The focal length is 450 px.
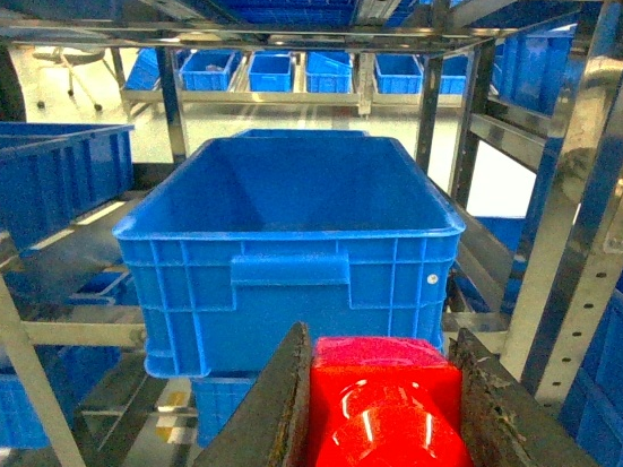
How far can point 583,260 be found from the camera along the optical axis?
552 mm

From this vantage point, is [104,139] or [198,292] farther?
[104,139]

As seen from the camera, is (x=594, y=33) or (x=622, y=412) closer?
(x=594, y=33)

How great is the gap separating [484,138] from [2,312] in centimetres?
97.1

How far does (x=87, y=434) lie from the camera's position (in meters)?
0.776

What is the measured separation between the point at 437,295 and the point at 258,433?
395 mm

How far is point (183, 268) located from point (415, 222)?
311mm

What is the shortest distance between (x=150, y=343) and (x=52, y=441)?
0.418 metres

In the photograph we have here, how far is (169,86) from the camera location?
114.4 centimetres

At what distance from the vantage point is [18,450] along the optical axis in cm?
94.8

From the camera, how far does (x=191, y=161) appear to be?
0.669 meters

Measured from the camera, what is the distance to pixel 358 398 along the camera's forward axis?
0.263ft

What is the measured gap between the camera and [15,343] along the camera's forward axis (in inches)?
23.66

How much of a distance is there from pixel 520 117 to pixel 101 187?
97.5cm

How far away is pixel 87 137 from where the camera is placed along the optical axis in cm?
102.8

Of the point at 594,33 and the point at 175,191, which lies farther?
the point at 175,191

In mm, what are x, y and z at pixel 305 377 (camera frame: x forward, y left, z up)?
(83, 1, -27)

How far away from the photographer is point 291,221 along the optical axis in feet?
2.771

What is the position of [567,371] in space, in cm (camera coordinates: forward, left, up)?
(63.9, -37.3, -20.2)

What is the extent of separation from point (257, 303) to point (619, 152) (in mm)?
426

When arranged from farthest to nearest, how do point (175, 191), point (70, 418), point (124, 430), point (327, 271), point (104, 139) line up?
point (104, 139)
point (124, 430)
point (70, 418)
point (175, 191)
point (327, 271)

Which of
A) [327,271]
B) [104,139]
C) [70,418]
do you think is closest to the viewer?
[327,271]

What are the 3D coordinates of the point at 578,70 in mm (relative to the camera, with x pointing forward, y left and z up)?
(427, -257, 157)
